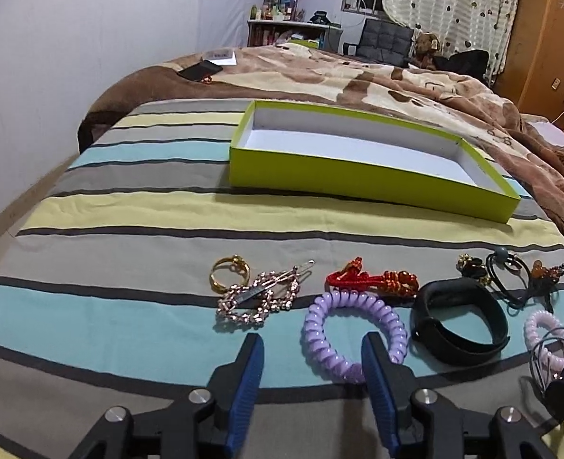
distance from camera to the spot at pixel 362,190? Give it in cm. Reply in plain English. 22.7 cm or so.
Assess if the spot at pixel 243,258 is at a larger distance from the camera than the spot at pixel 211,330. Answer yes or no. Yes
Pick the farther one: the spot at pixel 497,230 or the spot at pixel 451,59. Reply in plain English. the spot at pixel 451,59
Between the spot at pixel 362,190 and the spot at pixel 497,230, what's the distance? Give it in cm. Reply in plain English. Somewhere around 14.0 cm.
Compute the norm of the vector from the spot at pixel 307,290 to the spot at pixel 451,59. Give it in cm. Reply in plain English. About 265.7 cm, straight-line.
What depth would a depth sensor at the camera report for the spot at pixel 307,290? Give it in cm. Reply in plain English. Maybe 15.8 cm.
